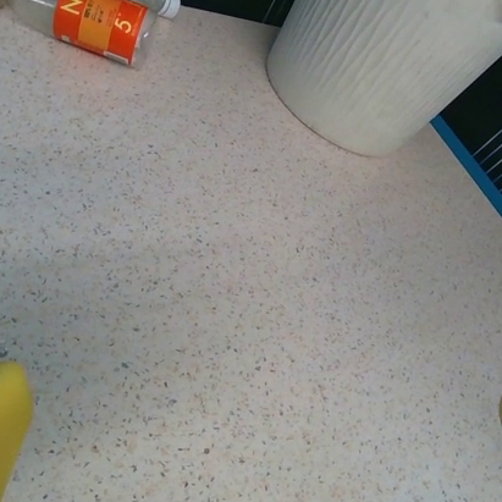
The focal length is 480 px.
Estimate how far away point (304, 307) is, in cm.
40.4
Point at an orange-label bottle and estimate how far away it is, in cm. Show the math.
Position in the image: (95, 20)
Edge pixels: (56, 4), (139, 35)
Span in the image = sqrt((139 - 56)**2 + (35 - 4)**2) = 89 px
Physical span ~ 7.6 cm
Depth = focal length * physical span / span in the image = 480 * 7.6 / 89 = 41.0 cm
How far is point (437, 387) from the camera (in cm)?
41.6
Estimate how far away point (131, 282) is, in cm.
34.2
